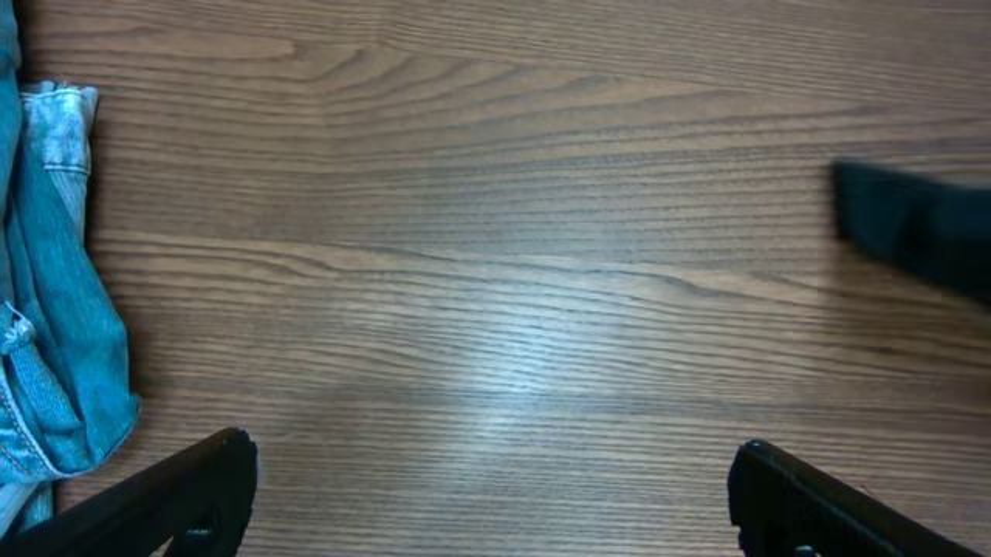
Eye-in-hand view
Query: To tow the black garment at 914,232 toward the nearer side edge of the picture, do you pull it left?
Result: no
Query: Does dragging the jeans at 47,310 rightward take it away from the middle of the image?
Result: no
